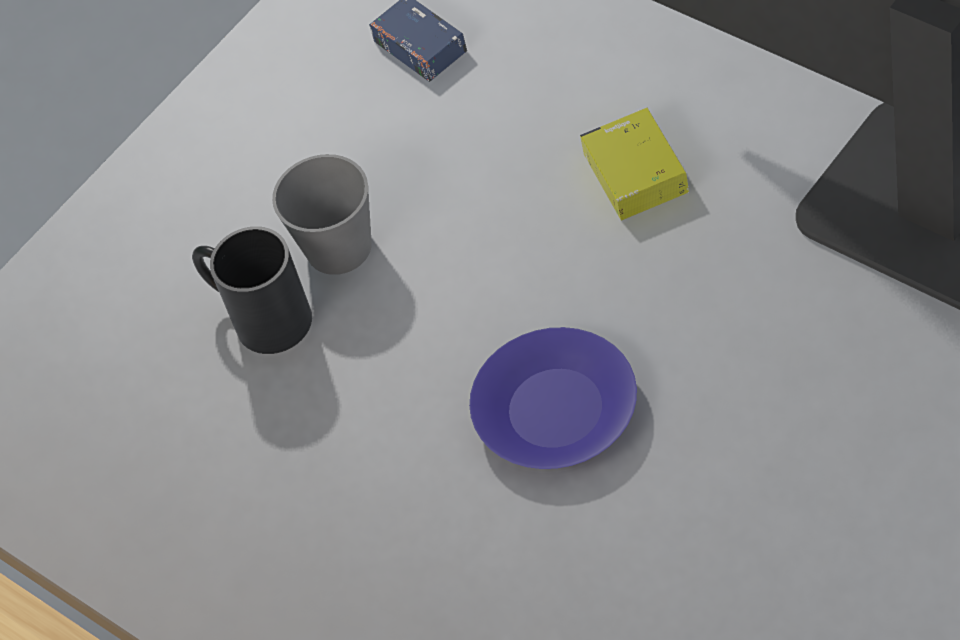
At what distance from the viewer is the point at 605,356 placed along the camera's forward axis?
215.4cm

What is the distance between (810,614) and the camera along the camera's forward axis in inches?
78.76

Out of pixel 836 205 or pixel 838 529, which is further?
pixel 836 205

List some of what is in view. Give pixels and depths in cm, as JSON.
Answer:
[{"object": "mug", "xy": [258, 288], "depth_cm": 215.4}, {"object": "cup", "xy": [326, 211], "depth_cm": 229.0}]

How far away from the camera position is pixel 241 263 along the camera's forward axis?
2.224 m

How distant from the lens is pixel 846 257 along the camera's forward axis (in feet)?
7.192

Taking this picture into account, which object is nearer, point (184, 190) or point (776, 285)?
point (776, 285)

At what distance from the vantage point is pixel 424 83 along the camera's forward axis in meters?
2.384

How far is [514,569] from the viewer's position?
81.37 inches

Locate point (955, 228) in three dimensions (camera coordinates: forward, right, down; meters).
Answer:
(2.161, 0.406, -0.078)

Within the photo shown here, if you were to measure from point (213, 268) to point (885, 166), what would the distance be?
59.6 cm

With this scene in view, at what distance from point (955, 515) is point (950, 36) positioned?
38.3 cm

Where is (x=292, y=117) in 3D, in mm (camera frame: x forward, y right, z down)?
(2386, -177, -191)

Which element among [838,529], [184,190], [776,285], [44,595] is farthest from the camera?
[44,595]

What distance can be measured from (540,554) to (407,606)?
0.117 meters

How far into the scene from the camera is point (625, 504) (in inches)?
82.10

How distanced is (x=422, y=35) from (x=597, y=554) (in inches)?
22.81

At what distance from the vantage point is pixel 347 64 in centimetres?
241.3
